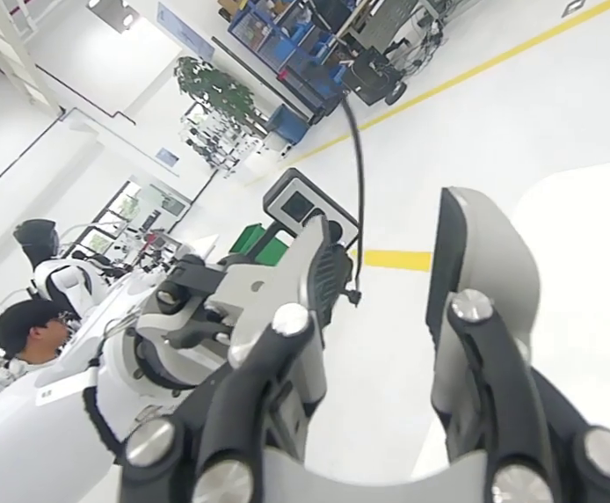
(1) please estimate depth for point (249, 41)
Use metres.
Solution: 4.59
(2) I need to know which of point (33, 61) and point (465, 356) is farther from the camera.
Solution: point (33, 61)
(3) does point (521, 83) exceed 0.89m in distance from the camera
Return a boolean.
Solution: True
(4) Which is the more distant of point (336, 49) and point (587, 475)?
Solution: point (336, 49)
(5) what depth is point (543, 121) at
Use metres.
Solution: 1.56
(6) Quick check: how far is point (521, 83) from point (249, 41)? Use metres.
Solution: 3.62
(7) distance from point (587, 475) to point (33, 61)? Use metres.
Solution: 8.25
